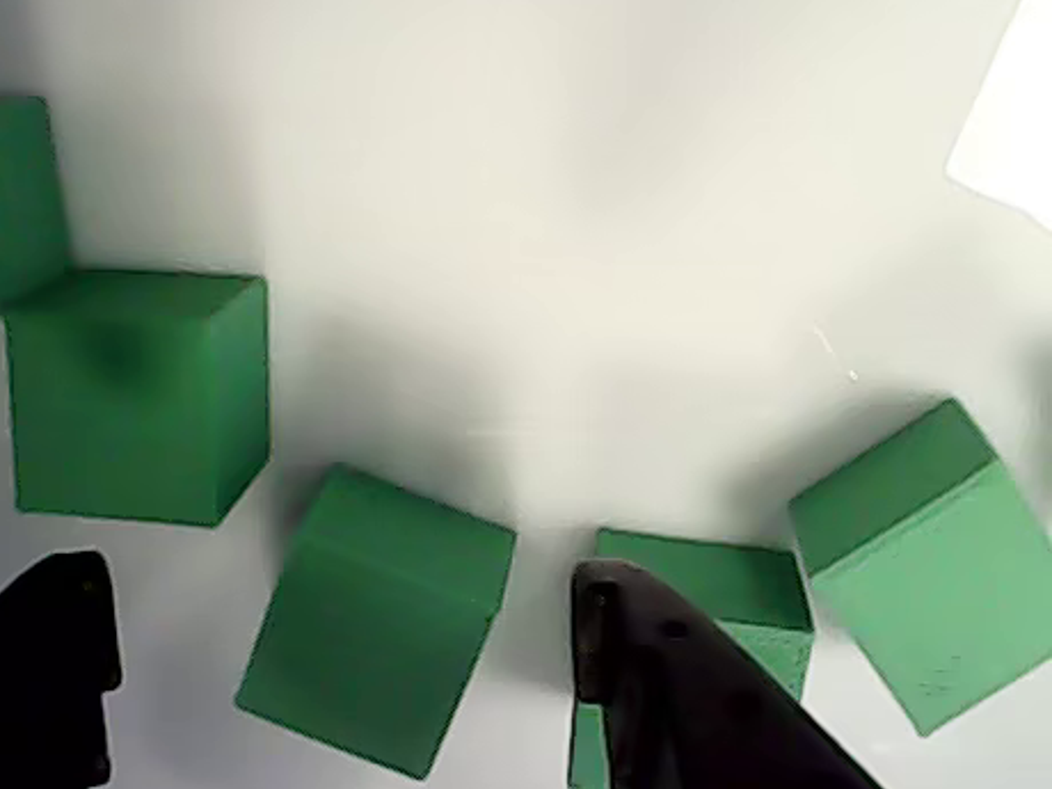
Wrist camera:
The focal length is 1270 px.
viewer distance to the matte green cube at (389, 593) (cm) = 12
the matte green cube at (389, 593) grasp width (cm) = 2
